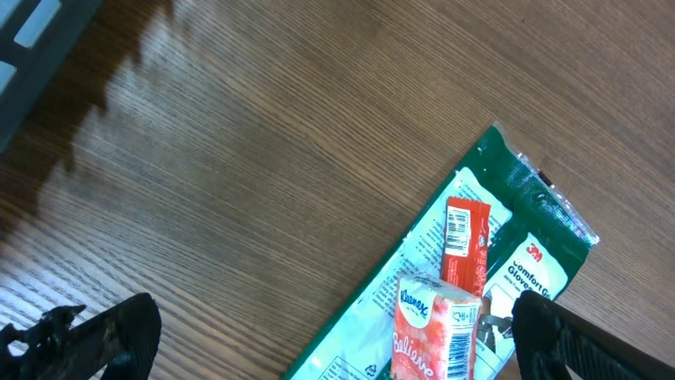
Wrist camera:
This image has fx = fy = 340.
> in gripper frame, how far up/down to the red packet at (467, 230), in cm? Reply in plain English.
Shift 5.5 centimeters down.
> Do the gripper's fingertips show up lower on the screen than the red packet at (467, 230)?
Yes.
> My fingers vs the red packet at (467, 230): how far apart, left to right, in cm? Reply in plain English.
About 8.9 centimeters to the right.
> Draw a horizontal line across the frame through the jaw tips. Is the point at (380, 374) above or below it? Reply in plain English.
The point at (380, 374) appears below the jaw tips in the frame.
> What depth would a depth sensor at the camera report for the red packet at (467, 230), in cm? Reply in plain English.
23.3 centimeters from the camera.
